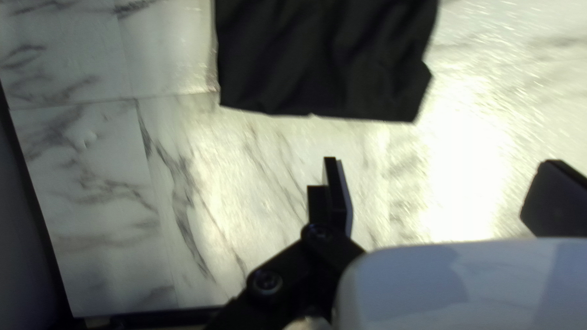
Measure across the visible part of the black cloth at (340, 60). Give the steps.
Actual size ≈ 22.5 cm
Edges: (217, 60), (421, 60)
Size in the image = 421 − 217 = 204 px
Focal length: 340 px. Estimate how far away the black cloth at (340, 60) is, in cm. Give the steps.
Depth = focal length × actual size / size in the image = 340 × 22.5 / 204 = 37.5 cm
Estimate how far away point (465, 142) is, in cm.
42.0
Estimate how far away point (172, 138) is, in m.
0.420
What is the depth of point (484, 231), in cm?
45.6
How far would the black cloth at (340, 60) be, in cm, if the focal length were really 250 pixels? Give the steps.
Depth = focal length × actual size / size in the image = 250 × 22.5 / 204 = 27.6 cm
